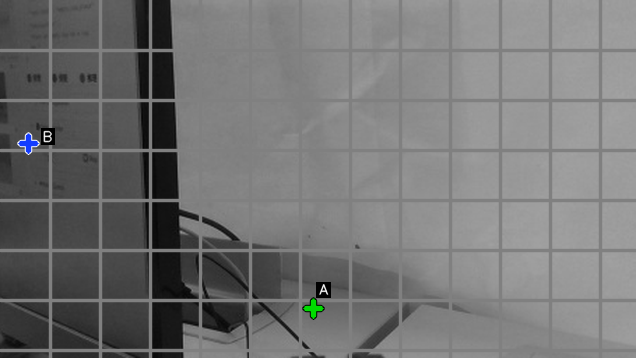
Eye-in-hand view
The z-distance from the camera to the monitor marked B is 0.424 meters.
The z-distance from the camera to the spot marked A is 0.629 meters.
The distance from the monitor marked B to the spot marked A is 0.314 meters.
